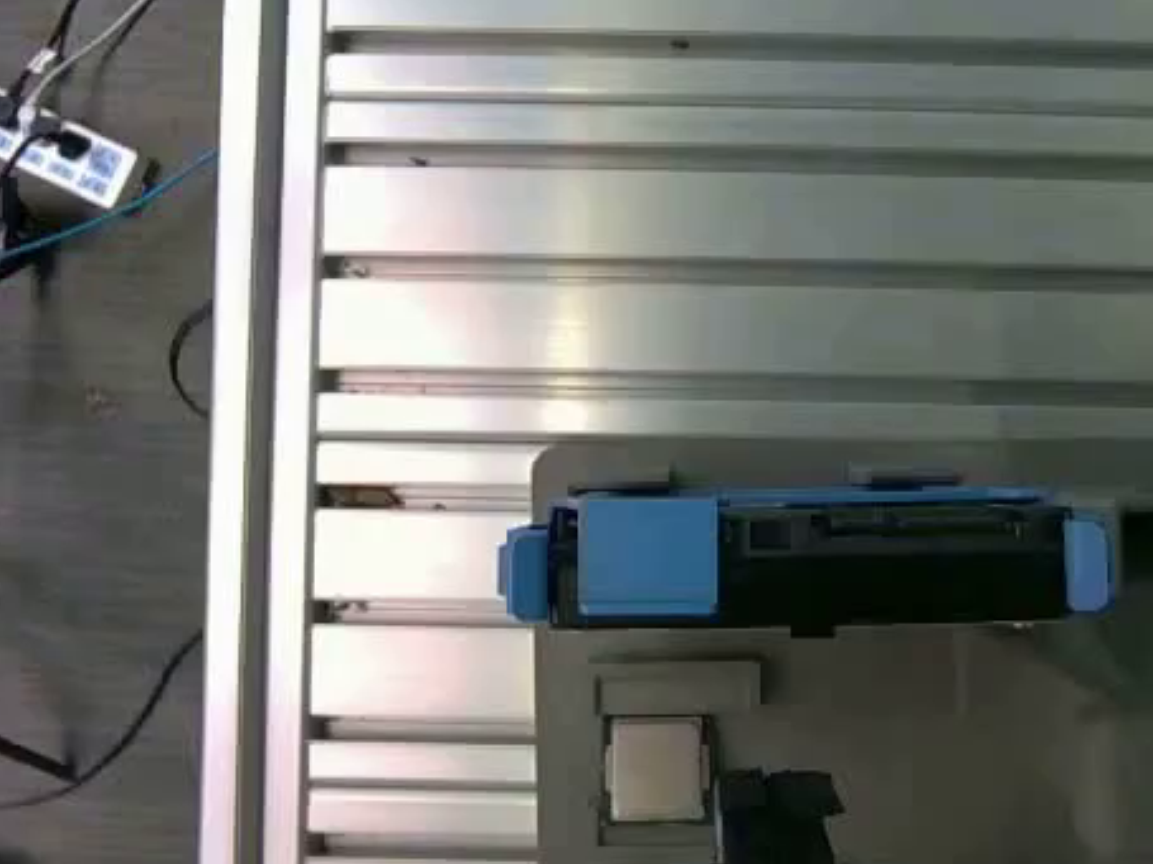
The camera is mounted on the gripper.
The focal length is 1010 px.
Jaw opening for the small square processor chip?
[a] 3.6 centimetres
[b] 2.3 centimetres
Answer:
a
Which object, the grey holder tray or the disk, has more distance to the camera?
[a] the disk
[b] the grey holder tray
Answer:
b
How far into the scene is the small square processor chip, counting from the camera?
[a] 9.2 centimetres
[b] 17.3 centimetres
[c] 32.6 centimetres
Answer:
c
